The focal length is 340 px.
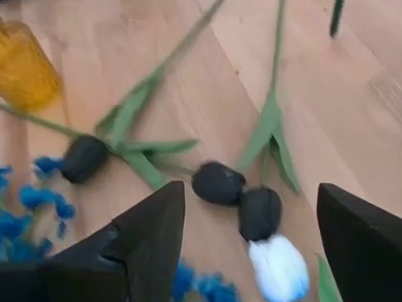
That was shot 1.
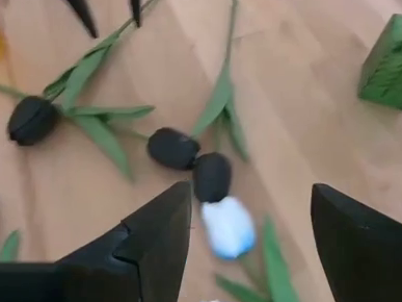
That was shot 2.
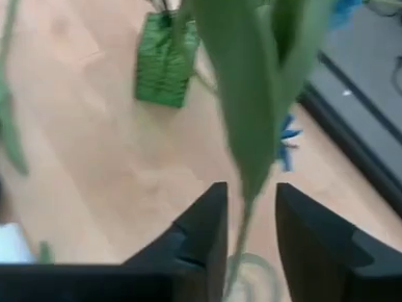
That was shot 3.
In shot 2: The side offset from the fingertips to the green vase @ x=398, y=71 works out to 0.15 metres to the right.
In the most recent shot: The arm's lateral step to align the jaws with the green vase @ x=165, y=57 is 0.06 metres to the left.
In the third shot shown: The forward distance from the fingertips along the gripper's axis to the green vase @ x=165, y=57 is 0.20 metres.
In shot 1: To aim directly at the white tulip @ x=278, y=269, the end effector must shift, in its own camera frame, down.
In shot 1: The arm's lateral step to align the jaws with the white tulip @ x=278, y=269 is 0.03 metres to the right.
